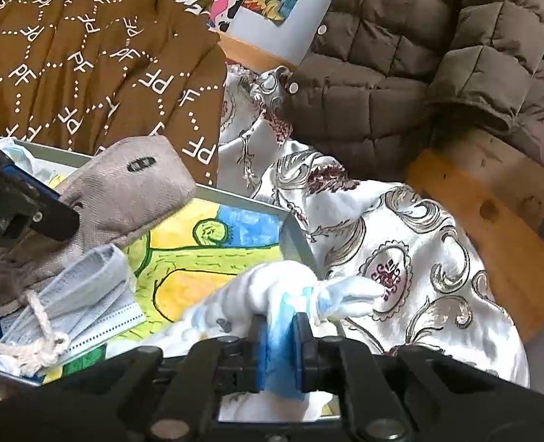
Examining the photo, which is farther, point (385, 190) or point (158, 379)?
point (385, 190)

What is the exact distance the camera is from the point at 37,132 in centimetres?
28.0

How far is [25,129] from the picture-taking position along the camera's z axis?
0.271m

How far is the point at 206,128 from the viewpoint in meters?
0.339

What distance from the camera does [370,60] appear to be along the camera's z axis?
22.22 inches

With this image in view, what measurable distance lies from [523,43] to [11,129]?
0.586 m

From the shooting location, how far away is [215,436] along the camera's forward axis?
0.055 meters

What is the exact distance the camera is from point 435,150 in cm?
50.6

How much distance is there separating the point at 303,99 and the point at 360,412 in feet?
1.998

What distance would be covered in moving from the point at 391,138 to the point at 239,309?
46.6cm

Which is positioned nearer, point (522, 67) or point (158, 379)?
point (158, 379)

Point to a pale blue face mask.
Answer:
(87, 298)

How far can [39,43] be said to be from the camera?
11.39 inches

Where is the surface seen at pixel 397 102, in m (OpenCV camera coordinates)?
(0.187, -0.183, 0.513)

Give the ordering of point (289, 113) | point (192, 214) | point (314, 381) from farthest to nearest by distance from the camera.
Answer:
point (289, 113) > point (192, 214) > point (314, 381)

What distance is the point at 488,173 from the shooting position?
1.370 feet

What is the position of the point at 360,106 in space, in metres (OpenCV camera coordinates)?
(0.136, -0.181, 0.544)

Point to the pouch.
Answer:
(126, 185)

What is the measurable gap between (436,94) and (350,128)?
14.8 centimetres
